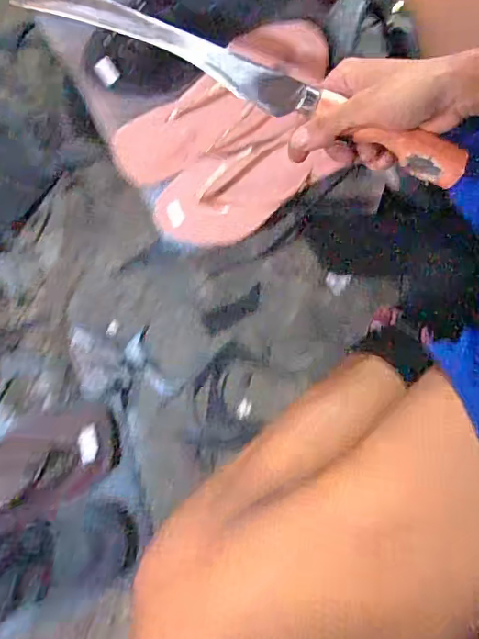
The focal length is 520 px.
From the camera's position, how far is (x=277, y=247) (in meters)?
0.565

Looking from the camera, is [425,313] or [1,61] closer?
[425,313]

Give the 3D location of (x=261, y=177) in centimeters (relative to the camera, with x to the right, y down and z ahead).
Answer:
(2.3, -15.4, 53.0)

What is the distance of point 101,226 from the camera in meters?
0.590

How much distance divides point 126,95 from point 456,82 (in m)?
0.341

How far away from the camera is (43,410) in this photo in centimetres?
59.0

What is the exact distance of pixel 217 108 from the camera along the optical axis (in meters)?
0.491

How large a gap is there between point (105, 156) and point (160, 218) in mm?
93

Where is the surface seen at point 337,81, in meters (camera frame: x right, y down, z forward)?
(0.073, -0.178, 0.350)

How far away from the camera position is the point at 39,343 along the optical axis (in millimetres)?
604

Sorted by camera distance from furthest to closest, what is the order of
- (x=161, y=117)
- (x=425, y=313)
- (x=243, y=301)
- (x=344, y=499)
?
(x=243, y=301), (x=161, y=117), (x=425, y=313), (x=344, y=499)

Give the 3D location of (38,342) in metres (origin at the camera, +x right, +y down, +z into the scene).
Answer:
(-0.215, 0.013, 0.604)

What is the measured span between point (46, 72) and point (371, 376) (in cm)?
51.3

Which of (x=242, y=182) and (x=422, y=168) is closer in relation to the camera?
(x=422, y=168)

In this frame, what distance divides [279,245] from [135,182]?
17.5 centimetres

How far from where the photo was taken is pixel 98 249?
0.596 m

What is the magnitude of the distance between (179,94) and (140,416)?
0.333 metres

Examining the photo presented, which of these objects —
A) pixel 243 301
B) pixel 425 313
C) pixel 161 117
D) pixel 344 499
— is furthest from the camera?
pixel 243 301

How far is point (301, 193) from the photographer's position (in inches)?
20.98

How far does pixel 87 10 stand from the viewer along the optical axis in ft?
1.069

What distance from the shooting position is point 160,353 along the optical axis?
23.36 inches

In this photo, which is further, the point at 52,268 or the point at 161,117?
the point at 52,268

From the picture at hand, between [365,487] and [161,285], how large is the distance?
313 mm
